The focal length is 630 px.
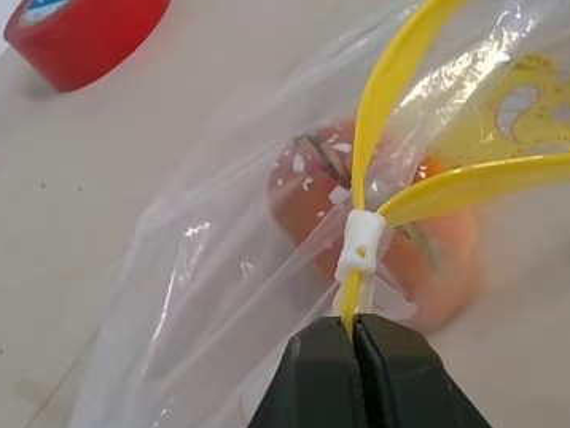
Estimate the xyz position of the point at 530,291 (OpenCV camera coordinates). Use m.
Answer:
(0.064, 0.020, 0.162)

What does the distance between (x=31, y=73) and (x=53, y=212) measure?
0.215m

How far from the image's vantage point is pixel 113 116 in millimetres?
375

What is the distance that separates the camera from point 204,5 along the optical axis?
0.406 metres

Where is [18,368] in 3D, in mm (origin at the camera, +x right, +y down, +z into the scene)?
(-115, 67, 264)

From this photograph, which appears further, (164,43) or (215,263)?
(164,43)

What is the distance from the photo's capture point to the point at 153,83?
0.375 m

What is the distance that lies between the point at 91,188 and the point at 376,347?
0.912ft

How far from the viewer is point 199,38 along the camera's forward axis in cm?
38.0

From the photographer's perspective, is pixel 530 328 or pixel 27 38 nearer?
pixel 530 328

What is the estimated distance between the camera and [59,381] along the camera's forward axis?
24.4cm

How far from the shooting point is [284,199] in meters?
0.184

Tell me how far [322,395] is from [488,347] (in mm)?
101

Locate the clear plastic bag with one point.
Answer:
[255,312]

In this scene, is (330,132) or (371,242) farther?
(330,132)

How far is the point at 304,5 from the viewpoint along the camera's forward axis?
33.0 centimetres

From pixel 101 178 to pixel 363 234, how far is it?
0.255 metres

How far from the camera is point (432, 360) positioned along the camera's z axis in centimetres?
7.6
